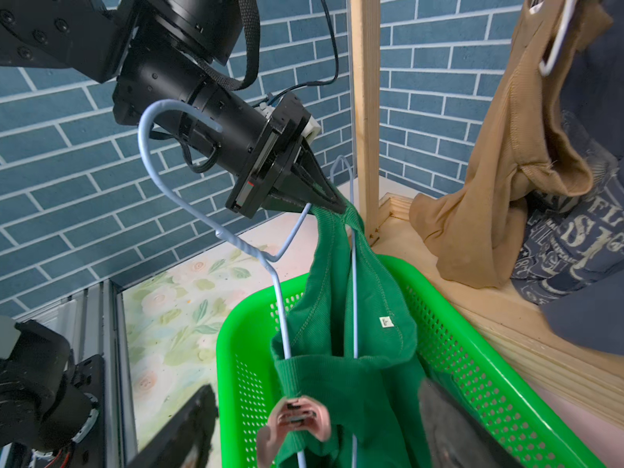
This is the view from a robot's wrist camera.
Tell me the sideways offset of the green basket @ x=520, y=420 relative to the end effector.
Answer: The left/right displacement of the green basket @ x=520, y=420 relative to the tool tip is 17.7 cm to the right.
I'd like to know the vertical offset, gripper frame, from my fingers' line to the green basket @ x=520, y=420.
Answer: The gripper's vertical error to the green basket @ x=520, y=420, expressed in its own frame, is 13.9 cm down.
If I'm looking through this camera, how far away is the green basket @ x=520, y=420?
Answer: The camera sees the green basket @ x=520, y=420 at a depth of 22.5 cm.
